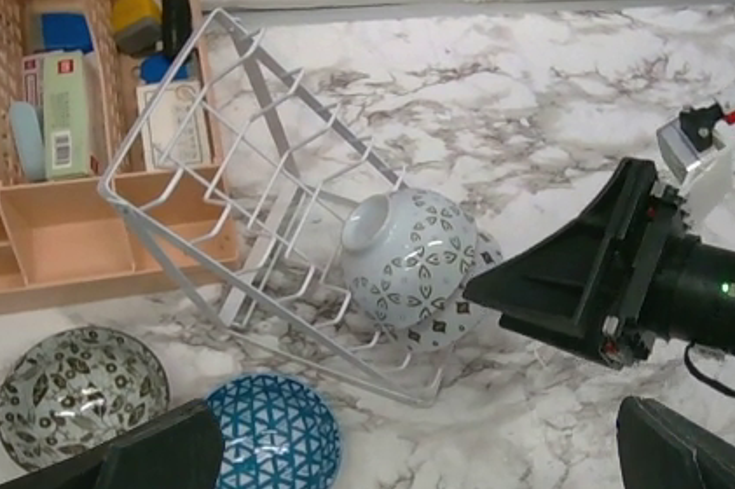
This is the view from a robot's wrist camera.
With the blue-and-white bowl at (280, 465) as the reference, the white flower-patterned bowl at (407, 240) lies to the right in the picture.
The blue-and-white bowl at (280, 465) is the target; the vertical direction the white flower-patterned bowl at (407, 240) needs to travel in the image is down.
